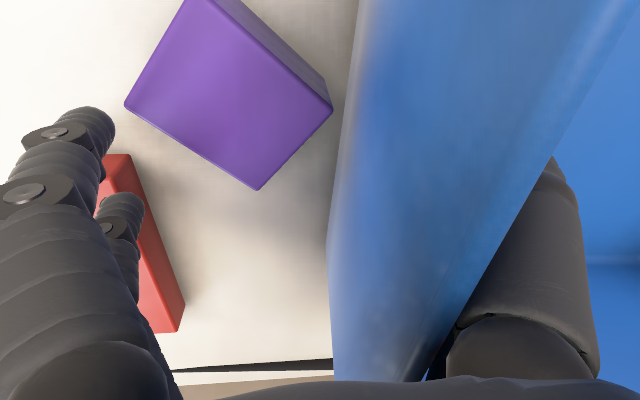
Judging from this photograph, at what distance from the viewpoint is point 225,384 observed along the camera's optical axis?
3.374 ft

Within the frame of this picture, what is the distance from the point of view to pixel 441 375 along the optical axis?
0.079 meters

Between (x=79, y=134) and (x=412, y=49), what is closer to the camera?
(x=412, y=49)

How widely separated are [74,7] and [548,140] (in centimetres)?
17.1

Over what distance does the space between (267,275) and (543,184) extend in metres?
0.192

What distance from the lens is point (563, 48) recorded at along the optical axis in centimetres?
2.9

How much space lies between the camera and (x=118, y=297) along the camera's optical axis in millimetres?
53

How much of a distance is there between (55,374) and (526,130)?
0.061 metres

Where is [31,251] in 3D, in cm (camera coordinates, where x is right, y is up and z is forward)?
(-4.9, -0.9, 5.5)

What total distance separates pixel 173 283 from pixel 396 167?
0.656 ft

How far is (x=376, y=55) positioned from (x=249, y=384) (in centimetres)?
114.9

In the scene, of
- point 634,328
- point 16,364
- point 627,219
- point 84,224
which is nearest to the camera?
point 16,364

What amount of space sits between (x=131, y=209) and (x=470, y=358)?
0.129 metres

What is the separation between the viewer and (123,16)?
0.438 feet

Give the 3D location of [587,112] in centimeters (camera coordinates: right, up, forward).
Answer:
(13.8, 4.5, 16.8)

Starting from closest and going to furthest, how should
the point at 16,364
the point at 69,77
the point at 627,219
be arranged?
the point at 16,364 < the point at 69,77 < the point at 627,219

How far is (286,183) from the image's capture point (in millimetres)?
189

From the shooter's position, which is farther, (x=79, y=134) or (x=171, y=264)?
(x=171, y=264)

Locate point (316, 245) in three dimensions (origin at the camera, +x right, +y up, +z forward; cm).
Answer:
(-0.2, -3.1, 22.1)

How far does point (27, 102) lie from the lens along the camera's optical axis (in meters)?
0.151

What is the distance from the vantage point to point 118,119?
159 mm

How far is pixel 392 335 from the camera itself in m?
0.071

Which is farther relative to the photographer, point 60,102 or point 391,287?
point 60,102
